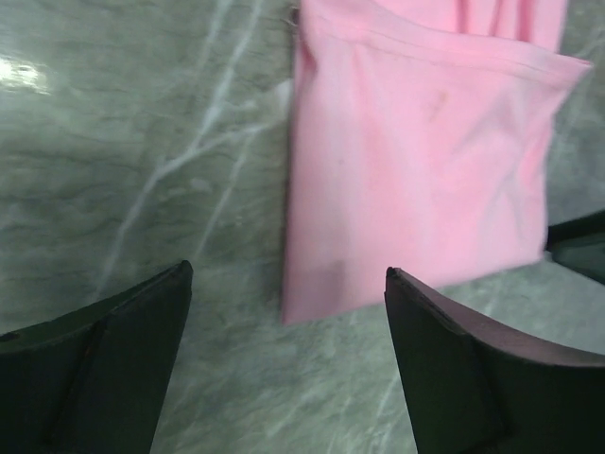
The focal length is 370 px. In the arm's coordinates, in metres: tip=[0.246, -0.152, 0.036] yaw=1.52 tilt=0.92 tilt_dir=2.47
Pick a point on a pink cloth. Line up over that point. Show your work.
Pink cloth: at (427, 99)
Where the gripper would land: (253, 259)
Offset right in the image ≈ 0.097 m
Offset up in the image ≈ 0.079 m
Image right, in the arm's axes = (cos(yaw), sin(yaw)) = (cos(1.52), sin(1.52)) = (0.051, 0.999)
Image up, in the arm's axes = (-sin(yaw), cos(yaw)) = (-0.999, 0.051)
Move = offset right × image right + offset up × image up = 0.097 × (0.051, 0.999) + 0.079 × (-0.999, 0.051) = (-0.074, 0.101) m
Target = tip + move = (0.246, -0.152) + (-0.074, 0.101) = (0.172, -0.051) m
Length of the move = √((-0.074)² + 0.101²) = 0.125 m
Lined up to begin with (within 0.02 m)? 0.125 ≥ 0.02, so no
